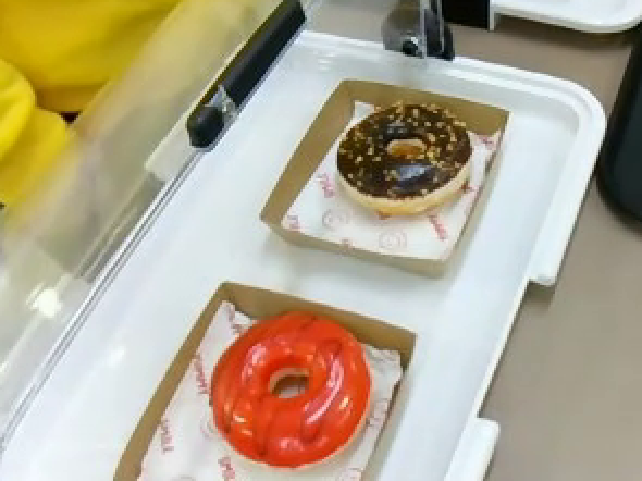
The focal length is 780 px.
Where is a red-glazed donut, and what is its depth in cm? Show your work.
Position in the image: (281, 432)
Endpoints: (212, 389), (368, 389)
Size in the image = 368 - 212 = 156 px
True size: about 8.9 cm
Distance from the camera = focal length * true size / size in the image = 780 * 8.9 / 156 = 44.5 cm
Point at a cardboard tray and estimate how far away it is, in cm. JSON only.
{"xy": [484, 120], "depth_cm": 55.8}
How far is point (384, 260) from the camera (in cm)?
49.7
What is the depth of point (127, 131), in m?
0.361
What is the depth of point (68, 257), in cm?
30.8
